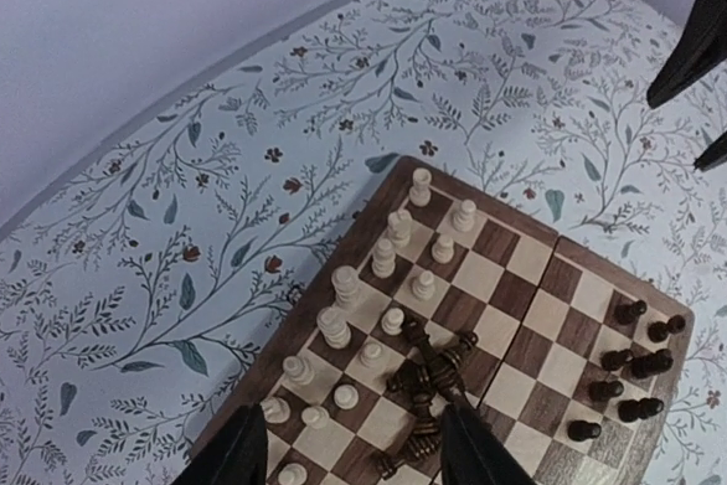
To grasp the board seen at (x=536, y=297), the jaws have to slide right.
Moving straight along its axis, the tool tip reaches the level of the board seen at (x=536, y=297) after 16.6 cm.
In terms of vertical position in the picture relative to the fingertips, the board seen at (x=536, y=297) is further up.
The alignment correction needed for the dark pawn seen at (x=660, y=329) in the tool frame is 22.7 cm to the right and 9.9 cm down.
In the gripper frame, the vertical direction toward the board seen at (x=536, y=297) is down.
